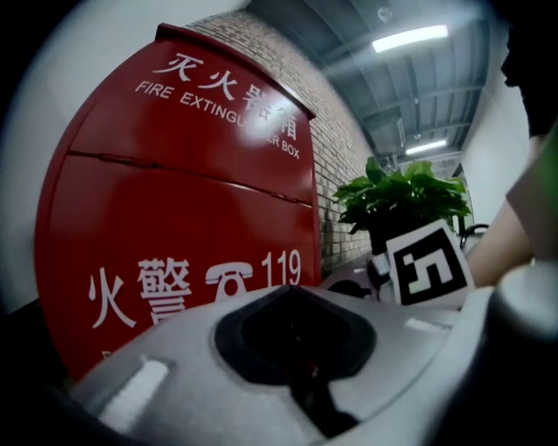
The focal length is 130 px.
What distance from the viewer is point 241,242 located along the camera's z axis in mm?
126

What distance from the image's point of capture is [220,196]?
0.115m

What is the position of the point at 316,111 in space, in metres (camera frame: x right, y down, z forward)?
(0.235, -0.780, 0.755)

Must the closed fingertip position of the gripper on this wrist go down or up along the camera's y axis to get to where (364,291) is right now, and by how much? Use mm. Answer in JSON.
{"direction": "down", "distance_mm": 28}

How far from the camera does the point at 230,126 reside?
0.124 meters

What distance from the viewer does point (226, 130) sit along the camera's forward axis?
0.121m

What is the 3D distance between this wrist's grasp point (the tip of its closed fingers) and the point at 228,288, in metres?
0.061

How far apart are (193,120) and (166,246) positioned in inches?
4.70

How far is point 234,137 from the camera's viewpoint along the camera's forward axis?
12.7 centimetres

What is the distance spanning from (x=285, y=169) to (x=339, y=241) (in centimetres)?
67.6

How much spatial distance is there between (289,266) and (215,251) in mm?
95

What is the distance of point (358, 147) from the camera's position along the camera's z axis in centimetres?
152.3

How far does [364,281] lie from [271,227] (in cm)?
12.8

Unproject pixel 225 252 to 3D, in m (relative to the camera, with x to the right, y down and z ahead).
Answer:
(-0.054, 0.029, 0.114)

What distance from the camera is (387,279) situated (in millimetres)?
100

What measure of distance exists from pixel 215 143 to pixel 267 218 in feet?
0.322

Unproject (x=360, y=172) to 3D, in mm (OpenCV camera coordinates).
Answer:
(873, -559, 1323)

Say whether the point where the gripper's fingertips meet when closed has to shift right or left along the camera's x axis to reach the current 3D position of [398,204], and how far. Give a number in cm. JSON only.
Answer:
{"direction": "right", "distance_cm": 35.9}

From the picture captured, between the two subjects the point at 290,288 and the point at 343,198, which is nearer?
the point at 290,288

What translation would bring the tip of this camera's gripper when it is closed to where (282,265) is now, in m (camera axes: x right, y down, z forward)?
(-0.009, 0.002, 0.050)

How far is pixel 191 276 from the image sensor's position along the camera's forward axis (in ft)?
0.296

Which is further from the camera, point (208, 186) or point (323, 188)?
point (323, 188)

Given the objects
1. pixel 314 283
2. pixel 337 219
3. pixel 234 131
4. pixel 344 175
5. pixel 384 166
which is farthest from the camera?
pixel 384 166

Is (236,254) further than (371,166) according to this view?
No

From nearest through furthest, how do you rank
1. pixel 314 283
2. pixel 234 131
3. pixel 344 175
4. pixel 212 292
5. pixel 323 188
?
1. pixel 212 292
2. pixel 234 131
3. pixel 314 283
4. pixel 323 188
5. pixel 344 175

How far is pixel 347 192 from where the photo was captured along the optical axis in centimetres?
51.9

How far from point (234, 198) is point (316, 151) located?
0.683m
